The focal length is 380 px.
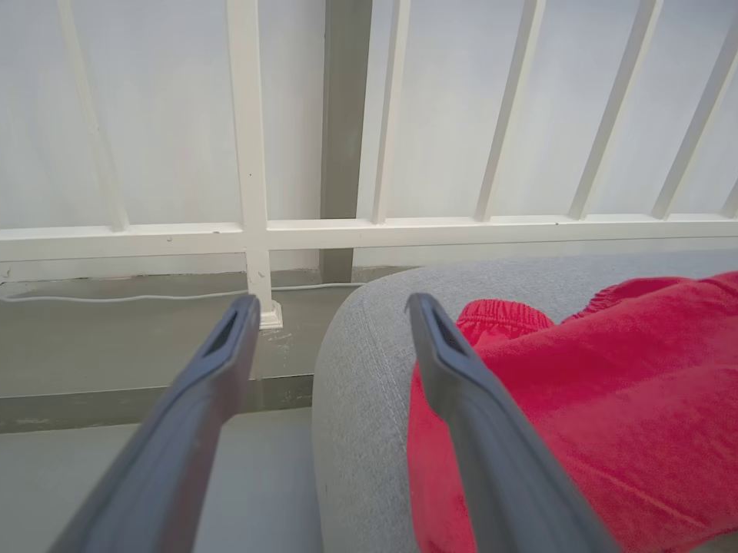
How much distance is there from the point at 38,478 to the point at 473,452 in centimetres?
63.3

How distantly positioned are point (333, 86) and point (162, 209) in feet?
1.418

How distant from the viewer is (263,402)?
0.569 m

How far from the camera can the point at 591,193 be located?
699mm

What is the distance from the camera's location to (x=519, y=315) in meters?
0.222

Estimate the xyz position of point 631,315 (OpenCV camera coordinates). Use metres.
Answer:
(0.102, 0.015, 0.158)

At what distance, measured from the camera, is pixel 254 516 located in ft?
1.470

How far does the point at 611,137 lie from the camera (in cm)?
65.7

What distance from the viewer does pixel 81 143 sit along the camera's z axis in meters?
0.647

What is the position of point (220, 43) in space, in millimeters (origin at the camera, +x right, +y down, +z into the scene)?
(-261, -416, 632)

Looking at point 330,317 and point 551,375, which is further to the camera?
point 330,317

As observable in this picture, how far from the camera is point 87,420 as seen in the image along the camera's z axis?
50.5 cm

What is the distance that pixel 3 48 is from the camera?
0.545m

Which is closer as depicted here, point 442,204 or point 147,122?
point 147,122

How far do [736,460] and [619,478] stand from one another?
0.097ft

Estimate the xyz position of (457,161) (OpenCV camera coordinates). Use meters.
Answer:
(0.196, -0.254, 0.859)

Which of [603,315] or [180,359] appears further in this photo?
[180,359]

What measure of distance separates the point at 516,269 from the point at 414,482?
21.6 centimetres

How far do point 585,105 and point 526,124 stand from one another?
0.466 ft

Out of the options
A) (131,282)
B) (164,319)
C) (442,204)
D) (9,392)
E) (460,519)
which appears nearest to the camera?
(460,519)

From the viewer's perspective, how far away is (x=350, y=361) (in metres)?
0.288

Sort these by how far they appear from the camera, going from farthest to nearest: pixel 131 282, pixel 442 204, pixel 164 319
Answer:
1. pixel 442 204
2. pixel 131 282
3. pixel 164 319

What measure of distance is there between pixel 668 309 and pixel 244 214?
514 mm
